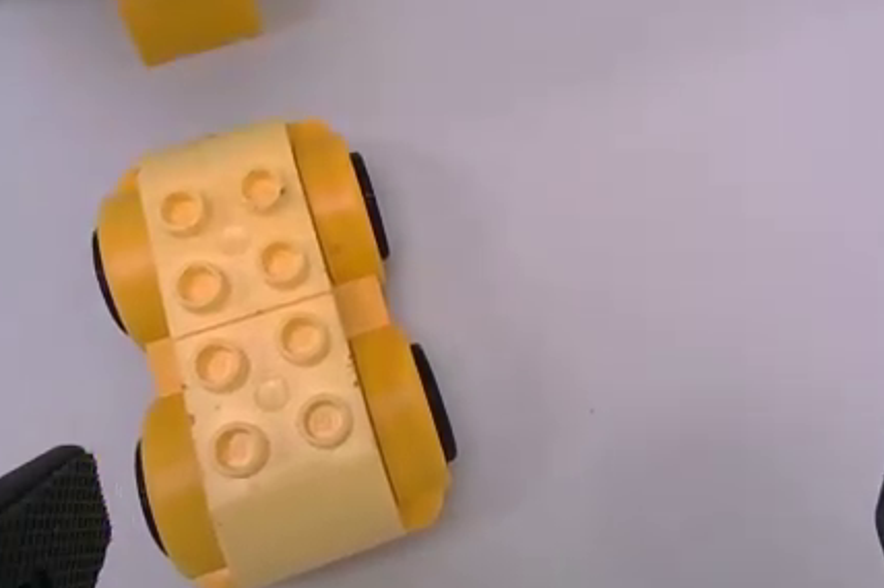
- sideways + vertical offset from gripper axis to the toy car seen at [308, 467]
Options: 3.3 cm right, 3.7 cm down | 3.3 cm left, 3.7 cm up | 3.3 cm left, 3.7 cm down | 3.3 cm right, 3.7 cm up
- 3.3 cm left, 3.7 cm down
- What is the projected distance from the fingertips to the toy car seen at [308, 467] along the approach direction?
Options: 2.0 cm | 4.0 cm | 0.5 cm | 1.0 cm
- 4.0 cm
